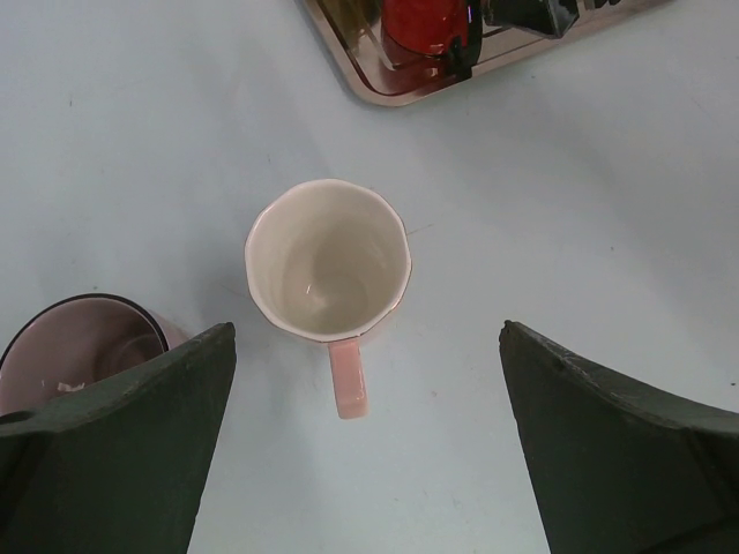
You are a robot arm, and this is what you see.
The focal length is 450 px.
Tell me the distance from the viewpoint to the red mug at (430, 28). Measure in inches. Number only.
14.6
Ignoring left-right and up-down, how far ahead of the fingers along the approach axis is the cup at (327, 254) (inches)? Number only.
4.9
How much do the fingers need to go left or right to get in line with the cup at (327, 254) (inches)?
1.1 to the left
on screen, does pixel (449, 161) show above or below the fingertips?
above
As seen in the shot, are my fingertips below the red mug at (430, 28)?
yes
